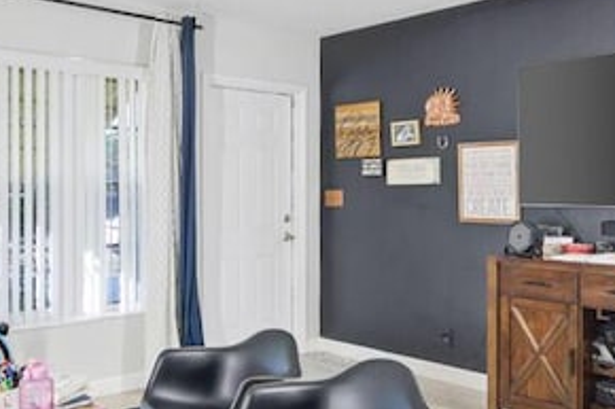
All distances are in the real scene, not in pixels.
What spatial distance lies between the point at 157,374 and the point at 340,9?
278cm

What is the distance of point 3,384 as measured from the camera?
2.23 metres

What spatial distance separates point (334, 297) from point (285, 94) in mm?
1596

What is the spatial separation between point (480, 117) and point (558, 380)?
1.62 m

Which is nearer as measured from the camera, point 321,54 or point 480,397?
point 480,397

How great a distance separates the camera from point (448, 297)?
4610 mm

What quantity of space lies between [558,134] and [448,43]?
100cm

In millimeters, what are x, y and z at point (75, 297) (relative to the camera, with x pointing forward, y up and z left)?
(3970, -563, 1405)

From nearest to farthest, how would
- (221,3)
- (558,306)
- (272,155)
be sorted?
(558,306), (221,3), (272,155)

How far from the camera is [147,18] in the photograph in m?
4.22

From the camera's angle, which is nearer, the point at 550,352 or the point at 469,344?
the point at 550,352

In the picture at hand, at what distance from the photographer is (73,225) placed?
3938 mm

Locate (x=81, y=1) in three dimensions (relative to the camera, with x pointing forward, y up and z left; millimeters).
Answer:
(3952, 1238, 1371)

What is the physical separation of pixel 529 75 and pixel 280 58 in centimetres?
178

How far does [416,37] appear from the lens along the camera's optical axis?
4.75 metres

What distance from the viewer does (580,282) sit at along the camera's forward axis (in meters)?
3.62

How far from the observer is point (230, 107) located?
486cm

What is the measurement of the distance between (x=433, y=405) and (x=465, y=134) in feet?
5.49

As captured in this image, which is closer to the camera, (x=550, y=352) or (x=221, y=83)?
(x=550, y=352)

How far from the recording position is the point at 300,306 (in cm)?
529

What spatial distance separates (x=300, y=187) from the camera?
5.25 metres

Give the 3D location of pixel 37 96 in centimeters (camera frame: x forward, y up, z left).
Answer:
(377, 63, 157)

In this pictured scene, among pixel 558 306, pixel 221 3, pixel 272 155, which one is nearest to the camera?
pixel 558 306
